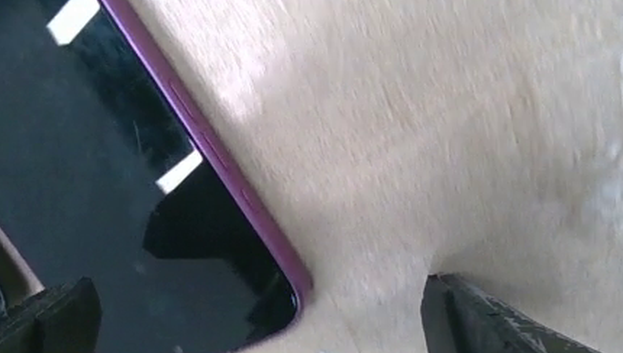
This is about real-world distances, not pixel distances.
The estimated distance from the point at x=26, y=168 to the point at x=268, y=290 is 3 in.
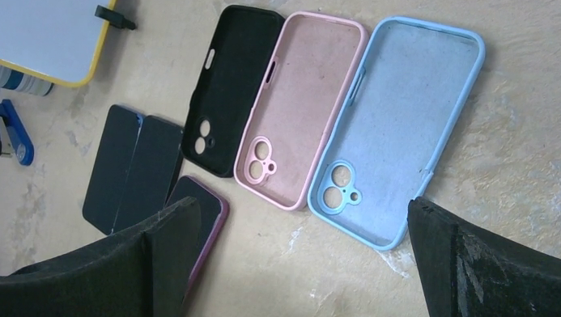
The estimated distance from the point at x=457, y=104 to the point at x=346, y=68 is 3 in.
